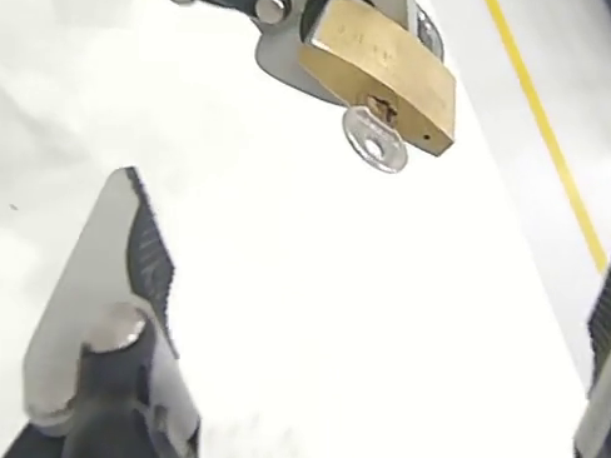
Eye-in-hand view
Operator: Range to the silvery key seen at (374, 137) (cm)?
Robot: 17.3 cm
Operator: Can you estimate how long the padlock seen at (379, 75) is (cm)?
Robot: 4.7 cm
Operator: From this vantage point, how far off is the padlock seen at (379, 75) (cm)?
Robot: 16.0 cm
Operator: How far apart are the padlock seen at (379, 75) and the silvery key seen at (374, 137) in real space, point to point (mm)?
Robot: 20 mm
